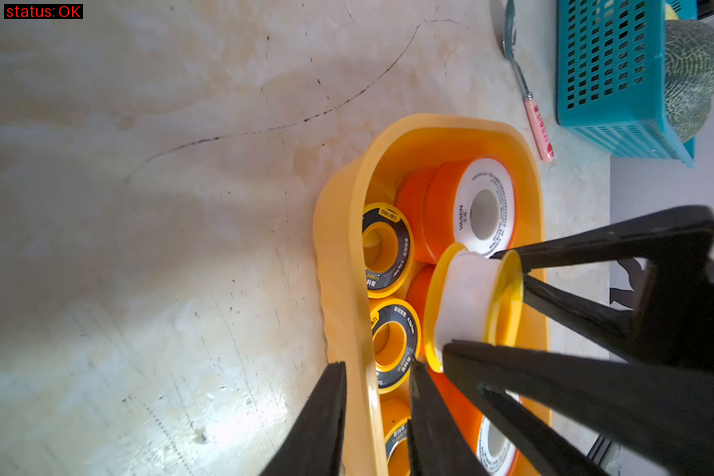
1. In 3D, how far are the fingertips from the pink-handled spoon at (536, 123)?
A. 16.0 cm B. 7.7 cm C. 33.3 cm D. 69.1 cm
C. 33.3 cm
